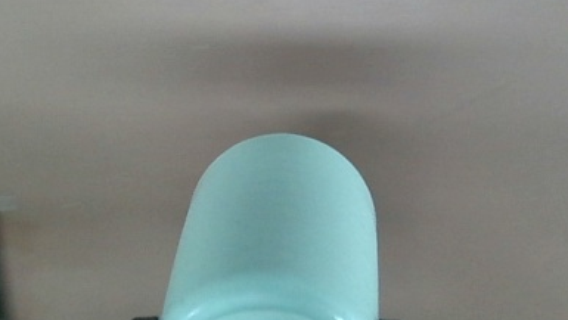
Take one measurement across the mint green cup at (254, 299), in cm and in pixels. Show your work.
True size ~ 5.4 cm
Opposite edges: (167, 297), (377, 302)
Apparent size = sqrt((377 - 167)**2 + (302 - 297)**2) = 210 px
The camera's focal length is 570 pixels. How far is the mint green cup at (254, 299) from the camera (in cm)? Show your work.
Depth = focal length * true size / apparent size = 570 * 5.4 / 210 = 14.7 cm
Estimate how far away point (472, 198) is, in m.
0.369
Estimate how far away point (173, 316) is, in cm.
13.8
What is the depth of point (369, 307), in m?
0.147
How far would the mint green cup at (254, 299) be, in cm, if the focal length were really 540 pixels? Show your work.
Depth = focal length * true size / apparent size = 540 * 5.4 / 210 = 13.9 cm
